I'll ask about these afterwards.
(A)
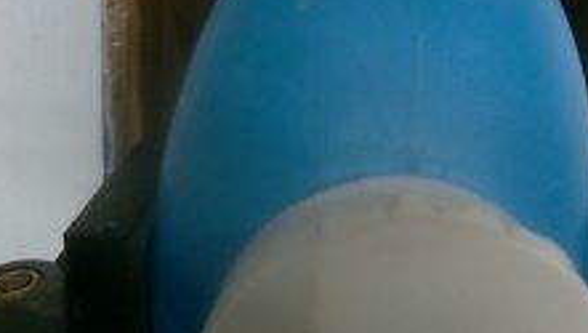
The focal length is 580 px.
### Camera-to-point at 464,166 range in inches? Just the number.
2.6

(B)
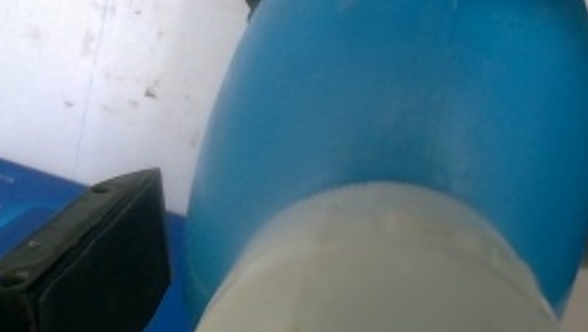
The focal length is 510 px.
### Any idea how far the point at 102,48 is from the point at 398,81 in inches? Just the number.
12.3

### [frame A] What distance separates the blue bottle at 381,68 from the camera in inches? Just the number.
2.7

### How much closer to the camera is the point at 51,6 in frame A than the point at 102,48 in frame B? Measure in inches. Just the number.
2.8

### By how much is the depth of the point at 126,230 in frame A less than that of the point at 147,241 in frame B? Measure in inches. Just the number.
0.8

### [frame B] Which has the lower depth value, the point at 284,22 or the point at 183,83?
point at 284,22

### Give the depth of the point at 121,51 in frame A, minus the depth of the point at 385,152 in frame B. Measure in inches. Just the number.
1.6

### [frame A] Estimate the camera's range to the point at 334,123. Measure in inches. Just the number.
2.6

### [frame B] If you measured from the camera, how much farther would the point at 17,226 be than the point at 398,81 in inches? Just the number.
9.1

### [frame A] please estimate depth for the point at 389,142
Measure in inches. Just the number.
2.6

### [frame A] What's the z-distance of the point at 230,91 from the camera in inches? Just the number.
2.9

